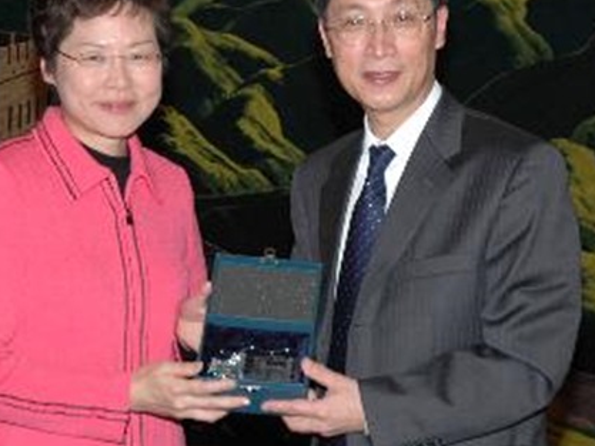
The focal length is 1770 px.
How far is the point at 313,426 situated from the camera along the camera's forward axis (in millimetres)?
2510

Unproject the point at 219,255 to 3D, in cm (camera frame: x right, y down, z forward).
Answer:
(-12, 5, 273)

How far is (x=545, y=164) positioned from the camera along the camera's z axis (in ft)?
8.29

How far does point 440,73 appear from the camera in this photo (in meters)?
6.34

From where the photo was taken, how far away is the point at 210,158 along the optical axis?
6.42 meters

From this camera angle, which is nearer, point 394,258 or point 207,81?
point 394,258

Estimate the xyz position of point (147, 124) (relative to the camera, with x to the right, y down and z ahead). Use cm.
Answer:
(-54, -35, 634)

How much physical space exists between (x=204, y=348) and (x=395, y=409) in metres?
0.30

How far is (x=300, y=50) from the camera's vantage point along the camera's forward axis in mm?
6415

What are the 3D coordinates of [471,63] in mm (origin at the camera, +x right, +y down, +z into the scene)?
(623, -572, 6357)

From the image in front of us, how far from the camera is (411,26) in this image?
2599 millimetres

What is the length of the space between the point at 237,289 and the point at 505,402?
0.42 metres

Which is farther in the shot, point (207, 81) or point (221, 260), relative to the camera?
point (207, 81)

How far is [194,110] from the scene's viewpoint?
6.43m

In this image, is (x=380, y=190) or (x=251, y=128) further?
(x=251, y=128)

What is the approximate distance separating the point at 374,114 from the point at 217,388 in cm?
49

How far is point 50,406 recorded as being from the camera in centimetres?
246

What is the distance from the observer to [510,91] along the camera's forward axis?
20.8ft

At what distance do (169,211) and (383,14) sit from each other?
1.46 ft

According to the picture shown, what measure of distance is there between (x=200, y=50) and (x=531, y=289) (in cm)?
406

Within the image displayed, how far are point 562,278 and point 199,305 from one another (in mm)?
539
